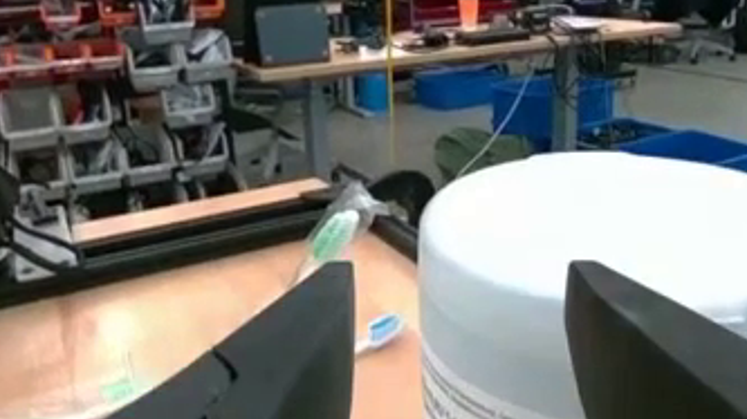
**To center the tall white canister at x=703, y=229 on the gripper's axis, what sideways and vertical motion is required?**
Right: 67 millimetres / down: 22 millimetres.

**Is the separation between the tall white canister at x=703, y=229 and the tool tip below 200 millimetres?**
Yes.

